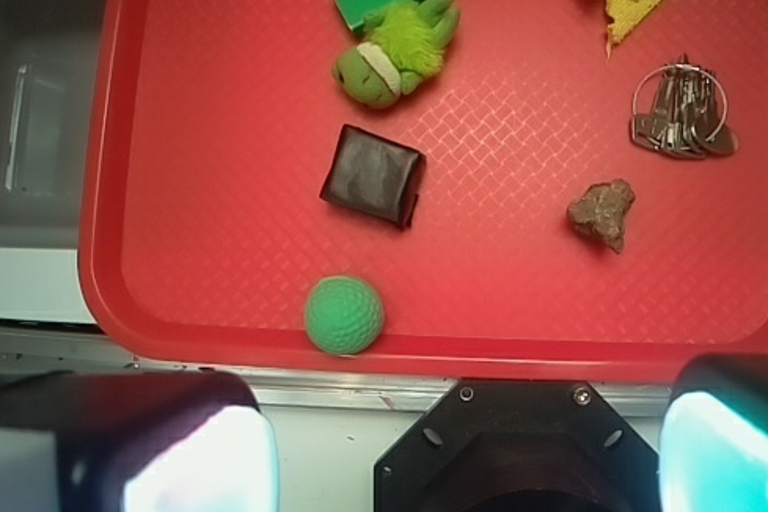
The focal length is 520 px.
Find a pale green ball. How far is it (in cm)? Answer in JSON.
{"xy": [346, 314], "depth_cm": 26.0}
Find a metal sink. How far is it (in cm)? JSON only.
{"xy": [32, 132], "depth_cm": 31.6}
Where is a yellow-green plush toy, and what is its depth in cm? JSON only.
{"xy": [393, 55], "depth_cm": 27.7}
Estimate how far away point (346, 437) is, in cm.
29.0
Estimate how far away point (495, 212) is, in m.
0.293
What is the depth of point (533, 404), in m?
0.268
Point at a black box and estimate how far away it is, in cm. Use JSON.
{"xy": [376, 175], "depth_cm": 27.8}
